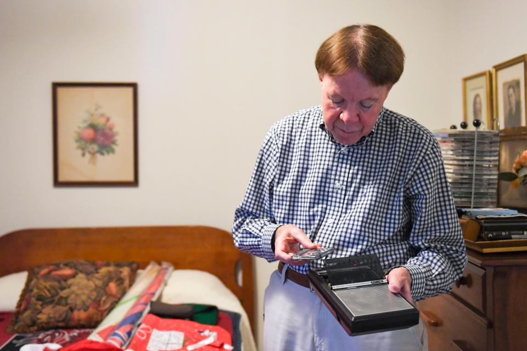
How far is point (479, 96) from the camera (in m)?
2.236
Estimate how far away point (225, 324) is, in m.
2.125
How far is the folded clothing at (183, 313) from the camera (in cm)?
205.7
